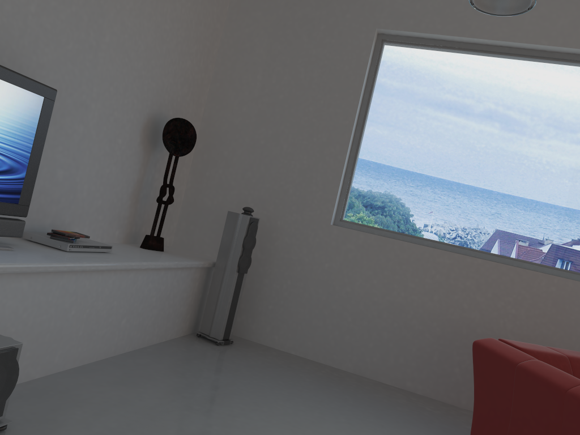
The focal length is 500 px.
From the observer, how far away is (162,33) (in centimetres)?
406

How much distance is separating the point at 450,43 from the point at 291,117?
153cm

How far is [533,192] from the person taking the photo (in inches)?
162

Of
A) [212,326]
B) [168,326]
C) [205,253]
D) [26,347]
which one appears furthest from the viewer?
[205,253]

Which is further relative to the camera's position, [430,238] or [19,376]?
[430,238]

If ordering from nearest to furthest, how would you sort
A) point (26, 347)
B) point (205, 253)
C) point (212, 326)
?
point (26, 347) < point (212, 326) < point (205, 253)

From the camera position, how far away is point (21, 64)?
2.90m

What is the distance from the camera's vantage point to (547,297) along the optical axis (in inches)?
154

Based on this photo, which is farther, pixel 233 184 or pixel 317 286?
pixel 233 184

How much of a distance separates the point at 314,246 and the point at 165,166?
152 centimetres

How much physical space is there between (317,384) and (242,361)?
60 cm

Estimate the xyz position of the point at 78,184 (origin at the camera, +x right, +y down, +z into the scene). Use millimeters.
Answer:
(-1489, -233, 3536)

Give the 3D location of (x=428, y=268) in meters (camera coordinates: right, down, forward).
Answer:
(1.16, 0.42, 4.19)

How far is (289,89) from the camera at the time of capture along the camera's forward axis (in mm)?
4686

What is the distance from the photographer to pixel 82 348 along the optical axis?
9.92 ft

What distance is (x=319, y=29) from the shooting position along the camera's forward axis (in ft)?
15.2

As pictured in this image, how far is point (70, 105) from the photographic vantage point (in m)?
3.31

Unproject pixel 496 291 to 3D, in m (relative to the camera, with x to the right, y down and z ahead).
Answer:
(1.65, 0.59, 4.02)

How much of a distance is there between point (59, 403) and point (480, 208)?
11.2 ft

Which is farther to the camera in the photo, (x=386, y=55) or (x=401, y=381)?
(x=386, y=55)

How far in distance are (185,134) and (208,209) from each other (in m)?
0.86

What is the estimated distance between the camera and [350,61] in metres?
4.54

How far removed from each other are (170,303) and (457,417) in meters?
2.34
